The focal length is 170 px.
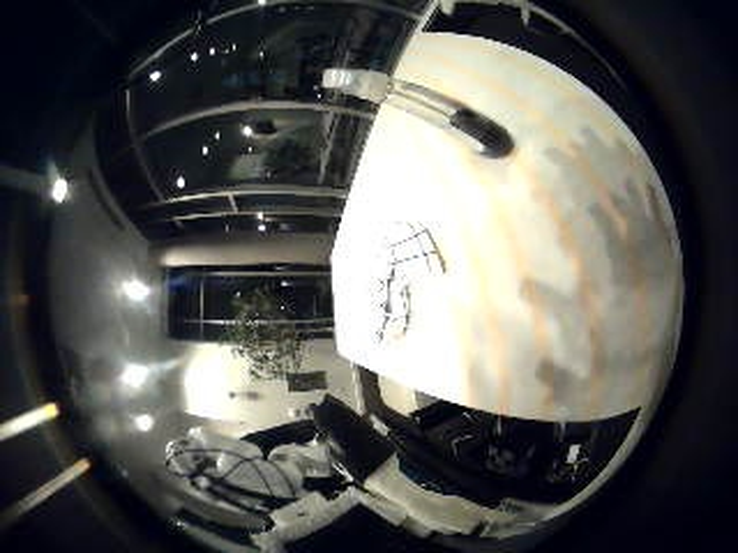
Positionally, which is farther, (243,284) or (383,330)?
(243,284)

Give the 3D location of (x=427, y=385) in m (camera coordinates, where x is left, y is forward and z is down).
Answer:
(-0.132, 0.324, 0.247)

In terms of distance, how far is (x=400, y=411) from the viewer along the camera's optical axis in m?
0.998

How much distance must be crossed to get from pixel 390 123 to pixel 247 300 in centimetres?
258.7

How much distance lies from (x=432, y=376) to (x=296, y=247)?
2.875 metres

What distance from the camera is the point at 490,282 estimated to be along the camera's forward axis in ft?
0.697

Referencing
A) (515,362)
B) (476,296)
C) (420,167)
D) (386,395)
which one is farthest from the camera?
(386,395)

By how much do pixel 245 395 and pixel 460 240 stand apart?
3888 millimetres

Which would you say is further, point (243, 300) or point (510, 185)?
point (243, 300)

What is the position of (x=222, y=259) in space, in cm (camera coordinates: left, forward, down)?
(247.9, 244.6, -22.1)

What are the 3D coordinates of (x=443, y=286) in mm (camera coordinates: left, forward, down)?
(-141, 304, 27)

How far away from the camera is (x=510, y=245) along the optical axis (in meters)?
0.181

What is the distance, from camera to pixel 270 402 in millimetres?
2429

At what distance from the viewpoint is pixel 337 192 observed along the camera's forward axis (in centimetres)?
234.1

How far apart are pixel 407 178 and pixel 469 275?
318mm

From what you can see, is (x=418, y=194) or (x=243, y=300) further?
(x=243, y=300)

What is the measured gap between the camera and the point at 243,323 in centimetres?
209.8

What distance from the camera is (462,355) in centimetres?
25.0

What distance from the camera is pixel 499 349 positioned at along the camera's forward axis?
18.7cm

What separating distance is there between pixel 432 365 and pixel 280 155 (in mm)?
5142

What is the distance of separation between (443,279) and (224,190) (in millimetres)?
2841

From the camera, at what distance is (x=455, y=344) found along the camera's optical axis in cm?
26.8

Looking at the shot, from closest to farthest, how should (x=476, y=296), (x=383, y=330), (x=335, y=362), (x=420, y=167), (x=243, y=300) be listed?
(x=476, y=296)
(x=420, y=167)
(x=383, y=330)
(x=243, y=300)
(x=335, y=362)
